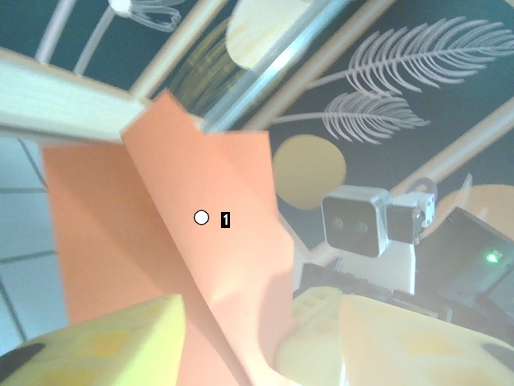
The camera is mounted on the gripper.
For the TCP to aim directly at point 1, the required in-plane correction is 2.3 cm left and 0.8 cm up.
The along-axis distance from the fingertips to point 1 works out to 4.0 cm.
